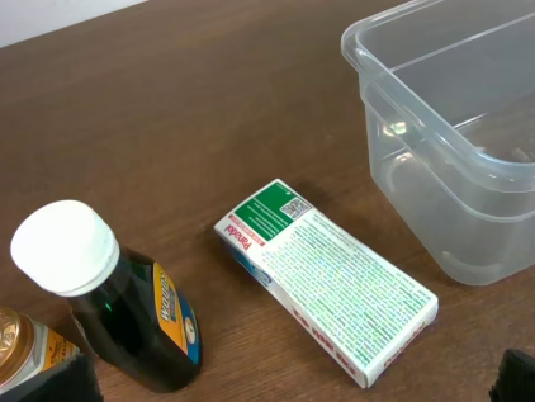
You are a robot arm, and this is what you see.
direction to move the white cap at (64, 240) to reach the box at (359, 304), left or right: right
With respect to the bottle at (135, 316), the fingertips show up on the right side of the frame.
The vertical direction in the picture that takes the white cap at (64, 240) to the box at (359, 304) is down.
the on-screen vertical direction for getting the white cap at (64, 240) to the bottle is down
